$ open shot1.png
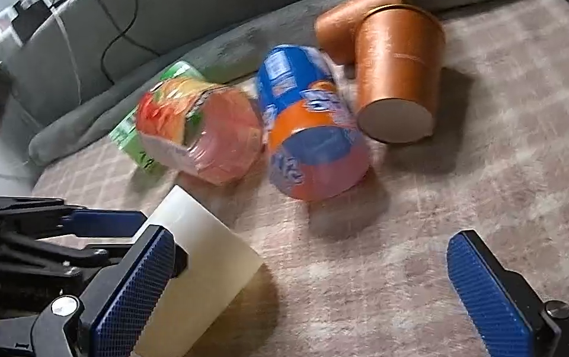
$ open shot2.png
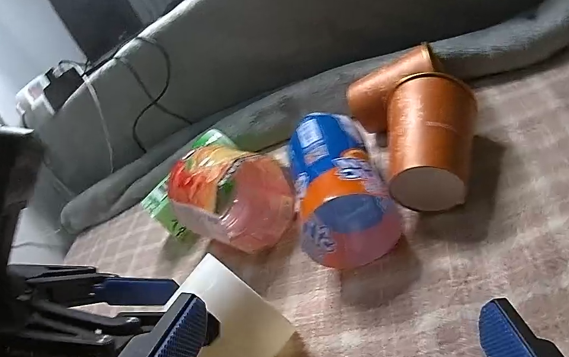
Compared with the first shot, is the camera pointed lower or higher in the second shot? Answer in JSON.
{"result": "higher"}
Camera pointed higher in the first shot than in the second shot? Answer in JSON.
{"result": "no"}
